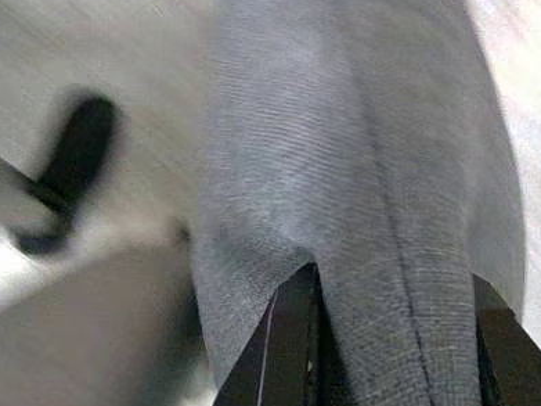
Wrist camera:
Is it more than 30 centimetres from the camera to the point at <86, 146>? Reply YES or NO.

YES.

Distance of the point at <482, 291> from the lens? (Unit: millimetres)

82 millimetres.

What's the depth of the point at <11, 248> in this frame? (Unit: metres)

0.665 metres.

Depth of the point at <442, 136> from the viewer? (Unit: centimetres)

10.9 centimetres.

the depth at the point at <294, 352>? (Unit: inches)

3.0 inches.

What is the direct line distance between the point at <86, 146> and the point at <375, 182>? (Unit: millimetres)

558 millimetres.

